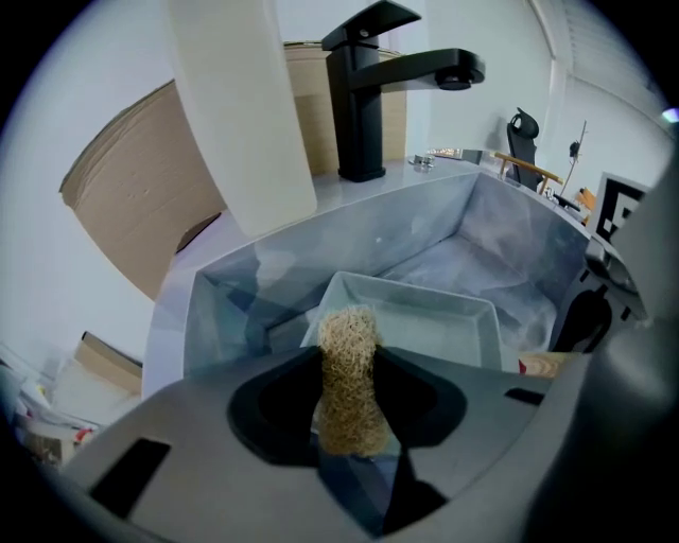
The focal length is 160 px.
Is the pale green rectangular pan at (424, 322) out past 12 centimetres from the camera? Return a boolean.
True
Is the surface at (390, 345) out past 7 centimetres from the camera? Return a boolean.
True
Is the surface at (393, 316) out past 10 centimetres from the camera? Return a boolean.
True
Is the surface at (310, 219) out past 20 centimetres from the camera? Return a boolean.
False
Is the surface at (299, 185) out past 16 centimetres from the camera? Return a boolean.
False
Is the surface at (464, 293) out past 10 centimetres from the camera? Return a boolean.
True
